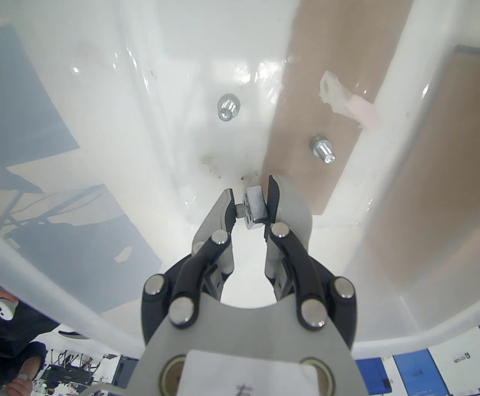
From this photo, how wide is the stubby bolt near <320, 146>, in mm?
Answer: 12 mm
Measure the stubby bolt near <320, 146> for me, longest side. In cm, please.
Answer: 2.0 cm
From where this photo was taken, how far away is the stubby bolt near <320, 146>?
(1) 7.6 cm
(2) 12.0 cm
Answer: 2
